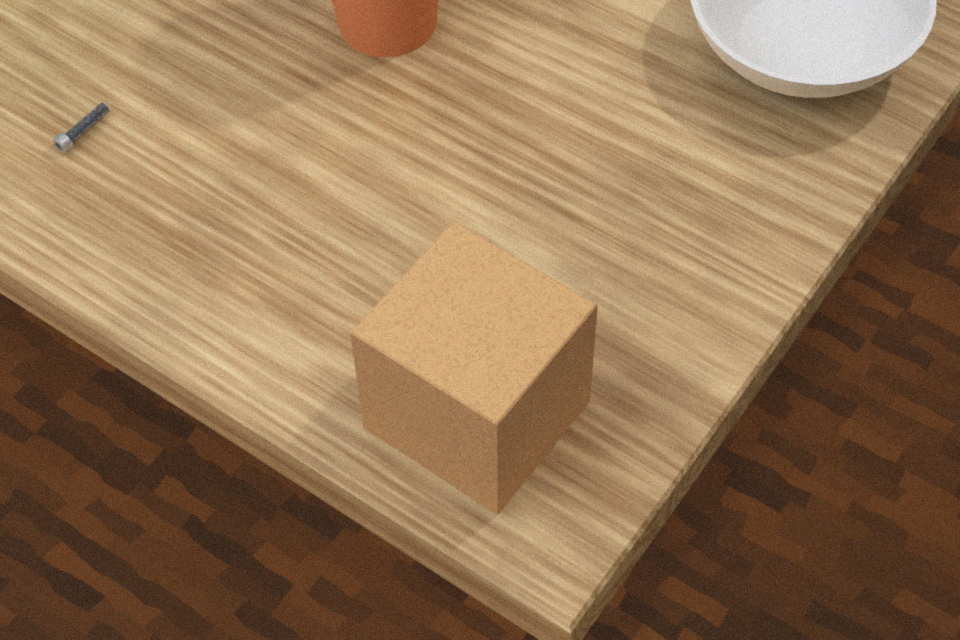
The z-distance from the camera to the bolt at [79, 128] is 83 cm.
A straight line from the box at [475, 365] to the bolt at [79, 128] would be 27 cm long.
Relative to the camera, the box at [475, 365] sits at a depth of 67 cm.
